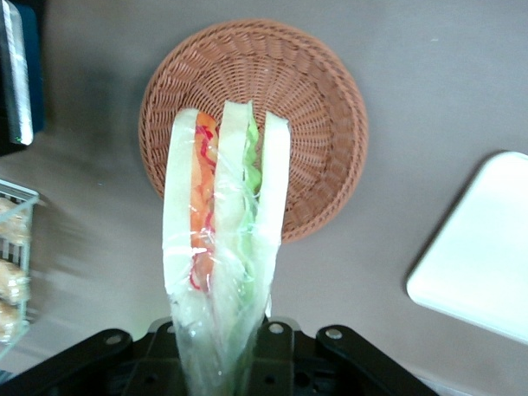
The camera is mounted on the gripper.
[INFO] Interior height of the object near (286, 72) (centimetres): 4.2 cm
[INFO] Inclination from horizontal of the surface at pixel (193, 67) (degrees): 61 degrees
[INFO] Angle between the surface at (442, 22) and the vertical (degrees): 90 degrees
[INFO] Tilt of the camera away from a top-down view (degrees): 23 degrees
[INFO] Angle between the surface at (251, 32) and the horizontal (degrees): 57 degrees
